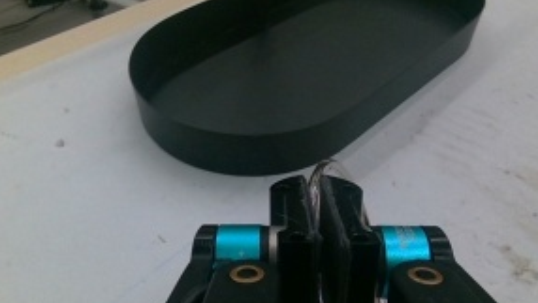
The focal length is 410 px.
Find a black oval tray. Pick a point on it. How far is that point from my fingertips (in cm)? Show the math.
Where the fingertips would meet: at (311, 234), depth ≈ 11.4 cm
Black oval tray: at (271, 70), depth ≈ 29.6 cm
Forward = object depth - fingertip depth = 29.6 - 11.4 = 18.2 cm
Right of the fingertips ≈ -1.3 cm
Down from the fingertips ≈ -10.6 cm
Straight-line distance = sqrt(forward^2 + right^2 + down^2) = sqrt(18.2^2 + (-1.3)^2 + (-10.6)^2) = 21.1 cm
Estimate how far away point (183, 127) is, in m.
0.213
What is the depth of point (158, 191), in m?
0.222
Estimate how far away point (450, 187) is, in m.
0.224
